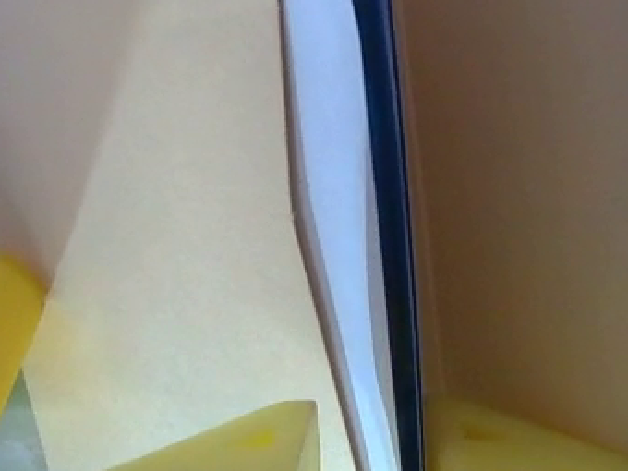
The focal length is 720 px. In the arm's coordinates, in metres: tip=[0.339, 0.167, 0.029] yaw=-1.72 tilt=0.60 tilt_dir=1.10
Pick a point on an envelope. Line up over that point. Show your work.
Envelope: pixel (608, 74)
Where the gripper would land: (368, 430)
Offset right in the picture ≈ 0.025 m
Offset up in the picture ≈ 0.046 m
Picture right, in the arm's axes = (cos(yaw), sin(yaw)) = (cos(-1.72), sin(-1.72)) = (-0.149, -0.989)
Picture up, in the arm's axes = (-sin(yaw), cos(yaw)) = (0.989, -0.149)
Move = offset right * picture right + offset up * picture up = 0.025 * (-0.149, -0.989) + 0.046 * (0.989, -0.149) = (0.042, -0.032) m
Goal = tip + move = (0.339, 0.167) + (0.042, -0.032) = (0.381, 0.135) m
Length of the move = sqrt(0.042^2 + (-0.032)^2) = 0.053 m
Lined up already (within 0.02 m)? 0.053 >= 0.02, so no
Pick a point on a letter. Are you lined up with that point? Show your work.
Letter: pixel (322, 167)
Where the gripper would land: (368, 430)
Offset right in the picture ≈ -0.008 m
Offset up in the picture ≈ 0.033 m
Picture right, in the arm's axes = (cos(yaw), sin(yaw)) = (cos(-1.72), sin(-1.72)) = (-0.149, -0.989)
Picture up, in the arm's axes = (-sin(yaw), cos(yaw)) = (0.989, -0.149)
Move = offset right * picture right + offset up * picture up = -0.008 * (-0.149, -0.989) + 0.033 * (0.989, -0.149) = (0.034, 0.003) m
Goal = tip + move = (0.339, 0.167) + (0.034, 0.003) = (0.373, 0.170) m
Length of the move = sqrt(0.034^2 + 0.003^2) = 0.034 m
Lined up (within 0.02 m)? 0.034 >= 0.02, so no
